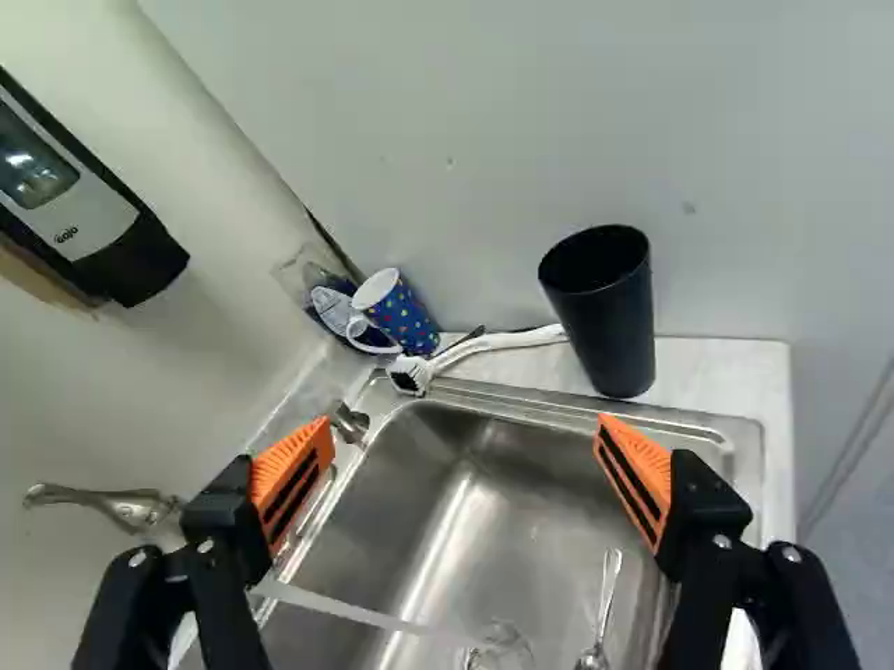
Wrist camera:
Q: Would you mind estimating how wide the tall black cup at (604,314) is, in centimeters?
A: 8.0
Q: length the tall black cup at (604,314) please
I need it in centimeters.
A: 17.6
Q: I'm trying to tell which is farther from the camera, the tall black cup at (604,314) or the sink at (474,515).
A: sink
Q: Which of these is closer to the viewer: the spoon at (604,614) or the handle at (358,339)?
A: spoon
